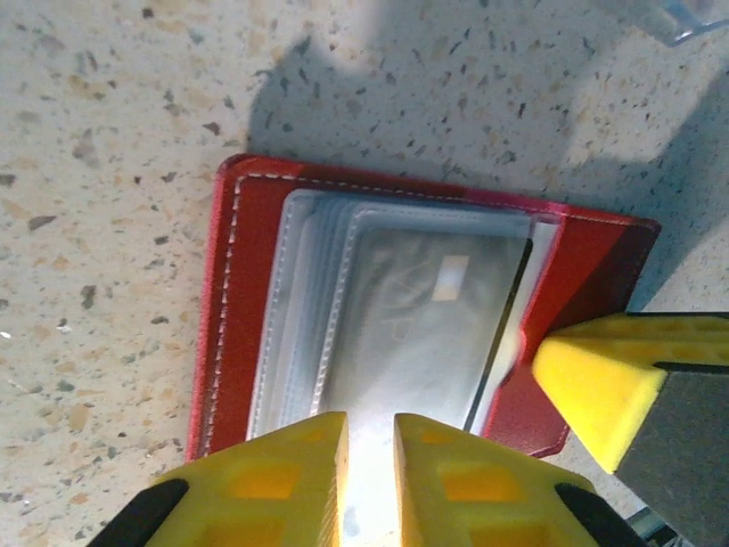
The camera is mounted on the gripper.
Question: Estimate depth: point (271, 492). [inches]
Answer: Close to 2.8 in.

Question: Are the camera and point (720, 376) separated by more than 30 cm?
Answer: No.

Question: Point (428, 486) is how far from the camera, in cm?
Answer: Somewhere near 6.2 cm.

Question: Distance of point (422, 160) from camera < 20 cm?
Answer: Yes.

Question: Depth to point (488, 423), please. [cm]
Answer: 14.9 cm.

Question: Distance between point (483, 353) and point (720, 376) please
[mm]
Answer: Approximately 59 mm.

